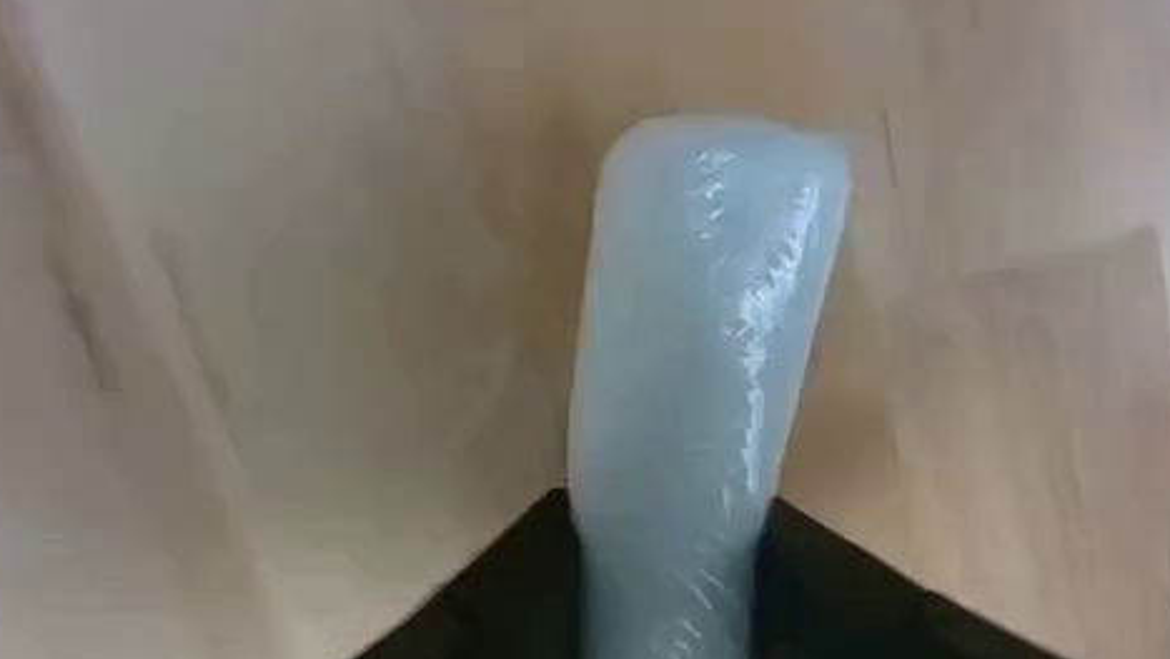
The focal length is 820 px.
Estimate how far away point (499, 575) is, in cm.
7.9
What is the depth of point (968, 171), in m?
0.115
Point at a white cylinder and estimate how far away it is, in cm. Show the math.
Position in the image: (722, 186)
Opposite edges: (569, 437), (776, 479)
Size in pixels = √((776 - 569)² + (479 - 437)²) = 211 px
True size ≈ 2.4 cm
Depth = focal length × true size / size in pixels = 820 × 2.4 / 211 = 9.3 cm
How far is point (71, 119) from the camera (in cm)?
10.3
